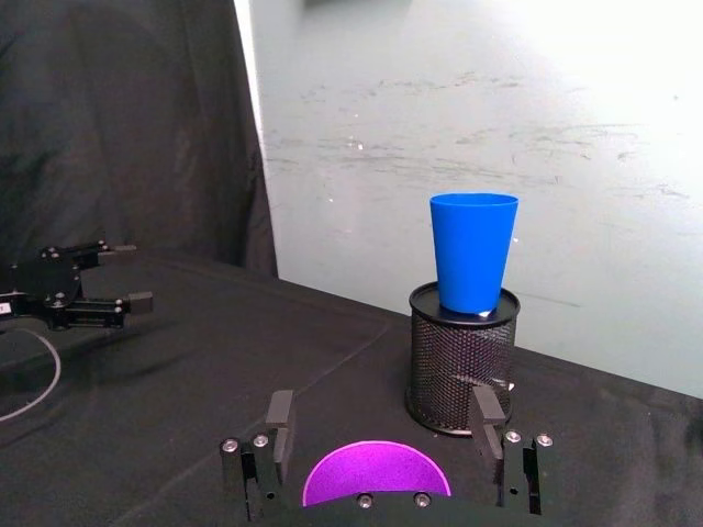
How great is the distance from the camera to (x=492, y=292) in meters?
0.32

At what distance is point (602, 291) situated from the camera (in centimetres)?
64.6

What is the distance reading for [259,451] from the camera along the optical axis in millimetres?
139

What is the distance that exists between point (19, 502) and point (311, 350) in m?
0.26

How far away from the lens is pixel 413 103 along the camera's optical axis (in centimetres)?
76.4

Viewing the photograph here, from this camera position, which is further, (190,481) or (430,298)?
(430,298)

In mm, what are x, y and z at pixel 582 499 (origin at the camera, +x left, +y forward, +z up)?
(-150, 277, -152)

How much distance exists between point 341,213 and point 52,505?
2.434 ft

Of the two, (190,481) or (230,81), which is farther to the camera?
(230,81)

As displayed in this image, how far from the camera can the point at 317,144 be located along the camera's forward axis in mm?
940

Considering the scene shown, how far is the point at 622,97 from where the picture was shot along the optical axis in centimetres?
56.3

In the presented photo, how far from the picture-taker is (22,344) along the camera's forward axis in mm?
506

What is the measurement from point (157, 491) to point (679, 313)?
660mm

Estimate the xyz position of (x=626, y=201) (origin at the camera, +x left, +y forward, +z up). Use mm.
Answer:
(-381, 592, 87)

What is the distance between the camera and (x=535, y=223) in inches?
26.86

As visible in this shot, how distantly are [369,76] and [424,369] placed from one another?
642mm

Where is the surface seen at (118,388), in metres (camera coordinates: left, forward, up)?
(0.224, 0.412, -0.119)

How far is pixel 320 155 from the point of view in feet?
3.11

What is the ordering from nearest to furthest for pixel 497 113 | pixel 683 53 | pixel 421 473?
pixel 421 473 → pixel 683 53 → pixel 497 113

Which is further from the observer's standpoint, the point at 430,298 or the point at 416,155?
the point at 416,155

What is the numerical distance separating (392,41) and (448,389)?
2.131ft

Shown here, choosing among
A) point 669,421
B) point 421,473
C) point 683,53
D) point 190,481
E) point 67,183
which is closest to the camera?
point 421,473

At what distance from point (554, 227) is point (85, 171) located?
81.9 centimetres
